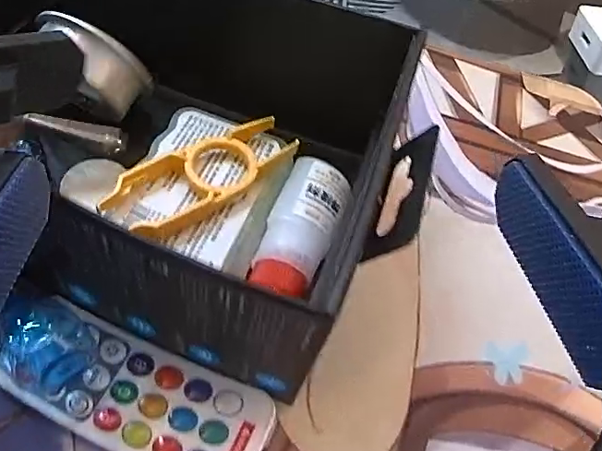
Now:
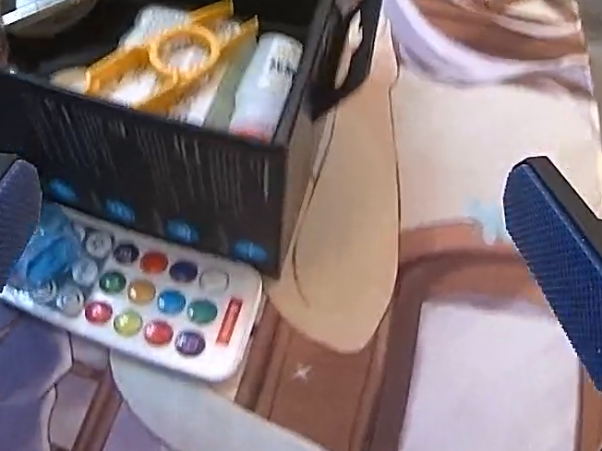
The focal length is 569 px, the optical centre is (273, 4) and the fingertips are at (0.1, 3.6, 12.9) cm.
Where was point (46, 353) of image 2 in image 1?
[48, 450]
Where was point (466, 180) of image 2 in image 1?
[486, 320]
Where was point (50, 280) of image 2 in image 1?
[60, 387]
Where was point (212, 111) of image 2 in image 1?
[244, 231]
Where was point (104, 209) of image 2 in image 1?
[124, 320]
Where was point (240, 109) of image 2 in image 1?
[272, 233]
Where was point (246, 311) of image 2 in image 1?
[257, 436]
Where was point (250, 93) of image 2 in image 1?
[284, 218]
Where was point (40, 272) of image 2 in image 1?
[51, 380]
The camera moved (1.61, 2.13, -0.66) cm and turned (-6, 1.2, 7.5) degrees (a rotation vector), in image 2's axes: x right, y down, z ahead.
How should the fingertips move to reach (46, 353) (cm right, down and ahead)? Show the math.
Match in image 1: (48, 450)
Lens distortion: large, but it mostly cancels out here
Corrected for the turn = (48, 450) rotated by (6, -1.2, -7.5) degrees = (104, 387)
Parallax in x = 104 - 46 = 58 px
Pixels from centre = 104 - 273 = -169 px
Depth = (focal length * move right - pixels from centre * move ahead) / parallax = (569 * 1.61 - (-169) * (-0.66)) / 58 = (916.09 - 111.54) / 58 = 804.55 / 58 = 13.9 cm
Right of the camera ≈ -6.9 cm
Down from the camera ≈ 10.7 cm
Offset = (right, down, depth) - fingertips = (-6.9, 10.7, 13.9) - (0.1, 3.6, 12.9) = (-7.0, 7.1, 1.0) cm
Would closing now pinch that exact spot? no
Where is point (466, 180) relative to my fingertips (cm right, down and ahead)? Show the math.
Match in image 1: (486, 320)
Lens distortion: too large to triangulate
Estimated depth ≈ 19.4 cm
Right of the camera ≈ 7.1 cm
Down from the camera ≈ 6.5 cm
Offset = (right, down, depth) - fingertips = (7.1, 6.5, 19.4) - (0.1, 3.6, 12.9) = (7.0, 2.9, 6.5) cm
Would closing now pinch that exact spot? no
